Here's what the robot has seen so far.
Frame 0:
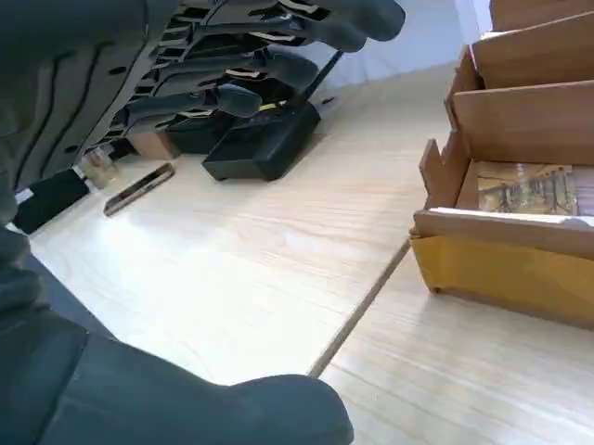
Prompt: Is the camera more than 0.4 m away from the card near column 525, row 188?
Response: no

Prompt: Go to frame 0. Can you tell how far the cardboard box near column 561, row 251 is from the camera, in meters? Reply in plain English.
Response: Maybe 0.187 m.

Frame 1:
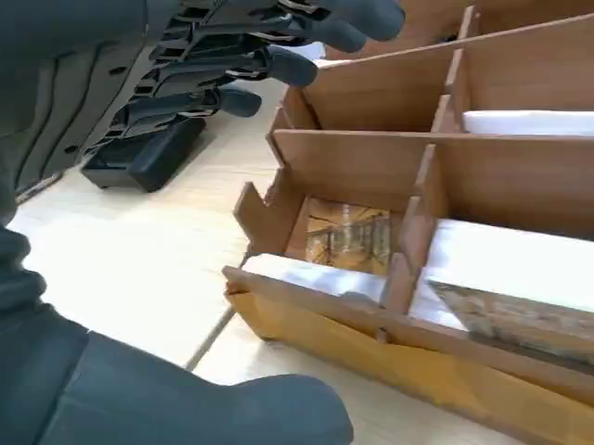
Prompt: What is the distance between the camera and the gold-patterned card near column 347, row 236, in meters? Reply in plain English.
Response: Somewhere near 0.236 m.

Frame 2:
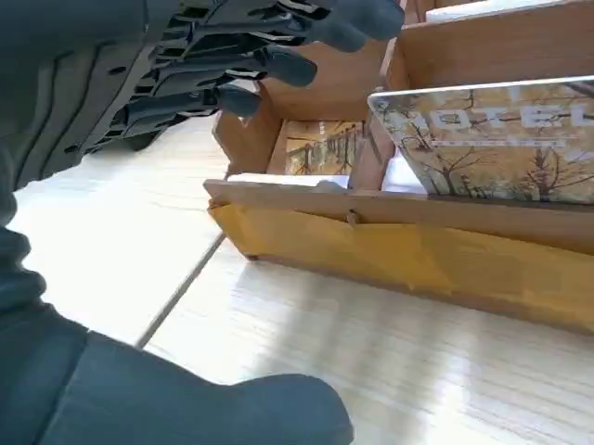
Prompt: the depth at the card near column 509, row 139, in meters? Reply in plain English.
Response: I'd say 0.100 m.

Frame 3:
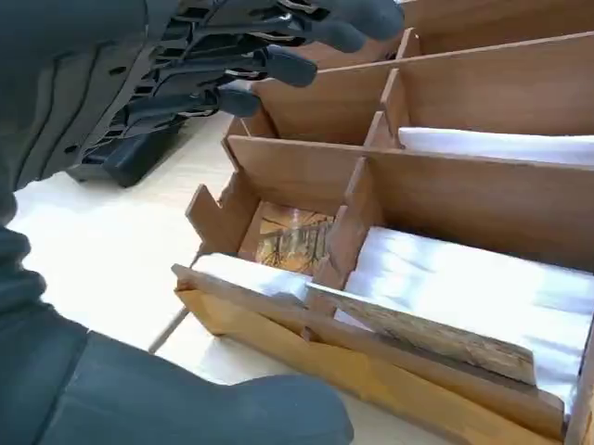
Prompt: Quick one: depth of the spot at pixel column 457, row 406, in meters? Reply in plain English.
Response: About 0.148 m.

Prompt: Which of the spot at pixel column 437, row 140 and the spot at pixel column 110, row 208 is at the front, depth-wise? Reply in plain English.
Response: It's the spot at pixel column 437, row 140.

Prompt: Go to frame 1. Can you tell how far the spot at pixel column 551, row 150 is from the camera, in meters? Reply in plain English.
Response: Roughly 0.150 m from the viewpoint.

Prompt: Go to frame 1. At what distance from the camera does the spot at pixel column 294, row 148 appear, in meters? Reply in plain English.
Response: 0.237 m.

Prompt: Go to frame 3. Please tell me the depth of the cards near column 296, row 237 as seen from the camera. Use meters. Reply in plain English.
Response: Its depth is about 0.249 m.

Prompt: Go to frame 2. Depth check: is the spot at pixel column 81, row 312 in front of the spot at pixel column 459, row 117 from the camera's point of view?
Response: no

